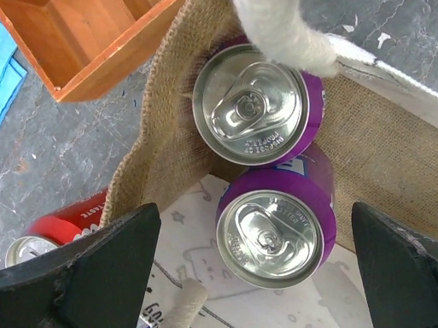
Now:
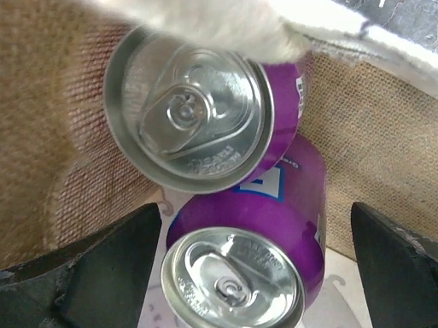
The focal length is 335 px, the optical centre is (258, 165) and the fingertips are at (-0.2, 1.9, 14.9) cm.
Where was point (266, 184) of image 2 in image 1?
[294, 167]
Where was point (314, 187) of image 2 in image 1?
[327, 178]
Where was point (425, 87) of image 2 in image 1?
[412, 108]
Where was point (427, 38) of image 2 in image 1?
[414, 73]
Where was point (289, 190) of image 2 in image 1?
[311, 173]
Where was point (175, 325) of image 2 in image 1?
[223, 277]
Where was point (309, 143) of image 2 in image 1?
[321, 152]
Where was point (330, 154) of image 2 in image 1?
[337, 161]
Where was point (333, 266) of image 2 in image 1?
[338, 255]
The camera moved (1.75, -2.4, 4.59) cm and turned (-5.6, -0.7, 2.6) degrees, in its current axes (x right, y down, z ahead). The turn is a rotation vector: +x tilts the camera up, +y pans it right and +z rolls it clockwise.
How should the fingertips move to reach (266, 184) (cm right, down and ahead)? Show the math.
Match in image 1: (294, 167)
Lens distortion: small
Corrected for the turn = (294, 167) rotated by (5.6, 0.7, -2.6) degrees = (298, 132)
Disparity in y = 132 - 184 = -52 px
Pixels from centre = 132 - 165 = -33 px
Depth = (focal length * move down - pixels from centre * move ahead) / disparity = (335 * (-2.4) - (-33) * 4.59) / (-52) = (-804 - (-151.47)) / (-52) = -652.53 / (-52) = 12.5 cm
Right of the camera = (x - centre x) * depth / focal length = (266 - 258) * 12.5 / 335 = 0.3 cm
Down from the camera = (y - centre y) * depth / focal length = (184 - 165) * 12.5 / 335 = 0.7 cm
Offset = (right, down, depth) - fingertips = (0.3, 0.7, 12.5) - (-0.2, 1.9, 14.9) = (0.5, -1.2, -2.4) cm
Between the fingers? no
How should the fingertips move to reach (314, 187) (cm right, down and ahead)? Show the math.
Match in image 1: (327, 178)
Lens distortion: small
Corrected for the turn = (327, 178) rotated by (5.6, 0.7, -2.6) degrees = (331, 142)
Disparity in y = 142 - 187 = -45 px
Pixels from centre = 142 - 165 = -23 px
Depth = (focal length * move down - pixels from centre * move ahead) / disparity = (335 * (-2.4) - (-23) * 4.59) / (-45) = (-804 - (-105.57)) / (-45) = -698.43 / (-45) = 15.5 cm
Right of the camera = (x - centre x) * depth / focal length = (314 - 258) * 15.5 / 335 = 2.6 cm
Down from the camera = (y - centre y) * depth / focal length = (187 - 165) * 15.5 / 335 = 1.0 cm
Offset = (right, down, depth) - fingertips = (2.6, 1.0, 15.5) - (-0.2, 1.9, 14.9) = (2.8, -0.9, 0.6) cm
Between the fingers? maybe
